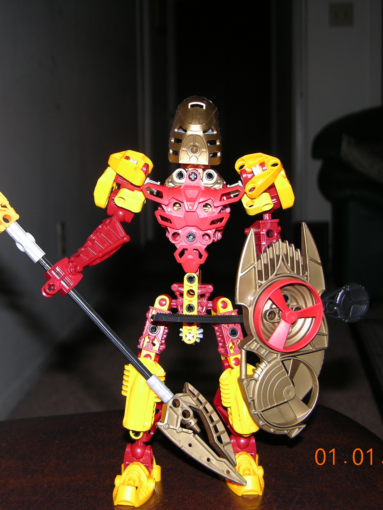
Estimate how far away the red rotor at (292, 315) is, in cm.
47.8
